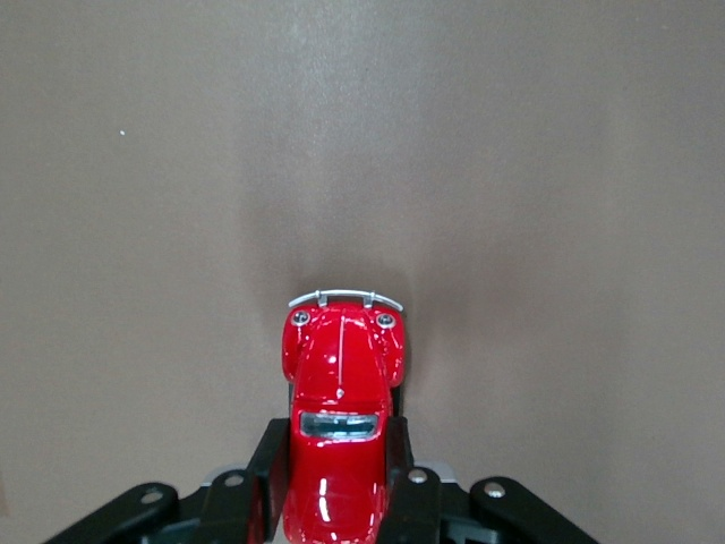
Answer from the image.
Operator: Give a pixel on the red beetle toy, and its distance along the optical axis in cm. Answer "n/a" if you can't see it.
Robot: (338, 421), 14.4 cm
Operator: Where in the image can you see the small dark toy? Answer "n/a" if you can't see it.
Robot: n/a
